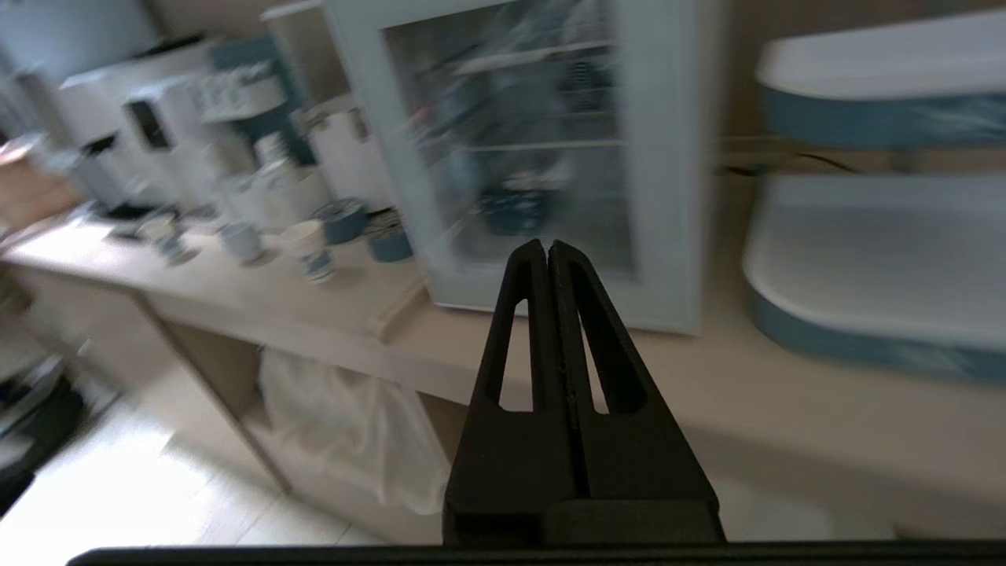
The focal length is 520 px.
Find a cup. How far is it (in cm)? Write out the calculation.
Pixel: (302, 238)
Edges: (299, 223), (315, 283)
Apparent size = sqrt((315 - 299)**2 + (283 - 223)**2) = 62 px
True size ~ 11.1 cm
Distance = focal length * true size / apparent size = 520 * 11.1 / 62 = 93.1 cm
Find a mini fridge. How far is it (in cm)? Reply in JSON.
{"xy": [539, 104], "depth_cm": 81.9}
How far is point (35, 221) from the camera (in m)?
1.724
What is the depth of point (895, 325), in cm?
50.4
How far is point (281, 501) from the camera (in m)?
1.686
